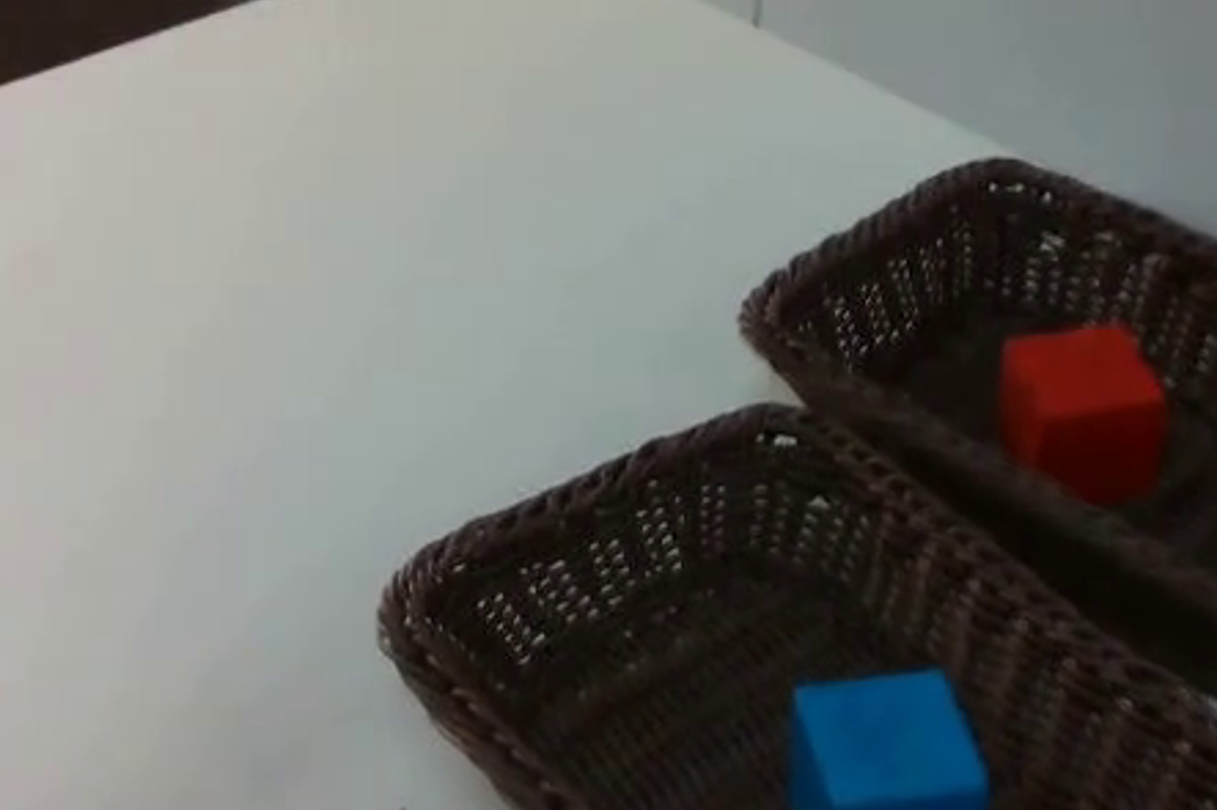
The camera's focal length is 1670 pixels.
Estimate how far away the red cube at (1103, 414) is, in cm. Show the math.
Physical size ≈ 6.2 cm
Edge pixels: (1001, 414), (1166, 414)
Size in the image = 1166 − 1001 = 165 px
Depth = focal length × physical size / size in the image = 1670 × 6.2 / 165 = 62.8 cm
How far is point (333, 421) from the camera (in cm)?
70.2
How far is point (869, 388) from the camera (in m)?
0.62
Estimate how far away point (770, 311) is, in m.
0.65
